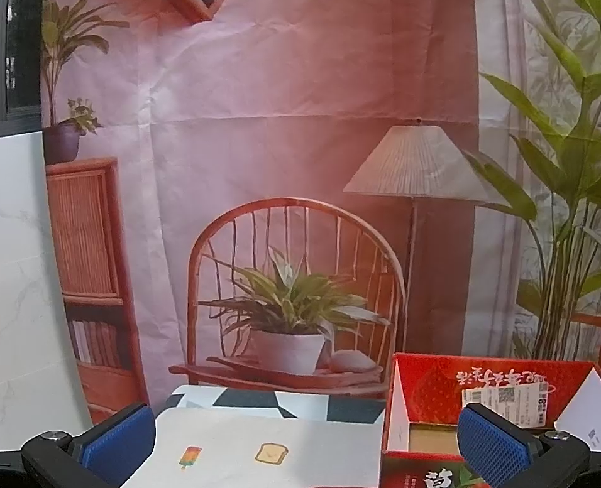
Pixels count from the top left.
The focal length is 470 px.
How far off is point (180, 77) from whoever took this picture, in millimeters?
782 millimeters.

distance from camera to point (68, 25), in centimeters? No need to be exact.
Depth: 79 centimeters.

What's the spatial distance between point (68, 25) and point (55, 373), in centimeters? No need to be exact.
roughly 89 centimeters

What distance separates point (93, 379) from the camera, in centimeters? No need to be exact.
Point (93, 379) sits about 99 centimeters away.

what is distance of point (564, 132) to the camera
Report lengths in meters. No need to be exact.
0.69 meters.

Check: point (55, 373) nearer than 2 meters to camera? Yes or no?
yes

